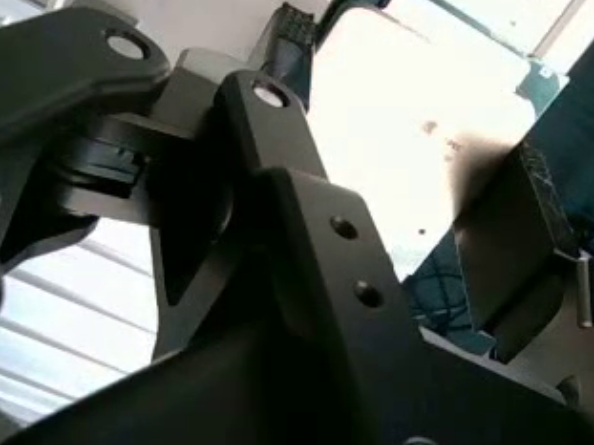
Which is closest to the camera between the spot at pixel (321, 92) and the spot at pixel (232, 361)? The spot at pixel (232, 361)
Quick one: how much further out is the spot at pixel (358, 146) than the spot at pixel (354, 348) (centimeters)? 7.6 cm
In three-dimensional space, how far apart are the spot at pixel (354, 348) and the spot at pixel (358, 146) (centimeters)? 8.1 cm
How far from the camera would you say the spot at pixel (205, 37) is (centimeters)? 35.7 cm
What is the distance between the camera and the spot at pixel (220, 413) (centimeters)? 7.2 cm
How far away does the spot at pixel (169, 33) sit from the point where this was shot (centimeters)? 35.6 cm
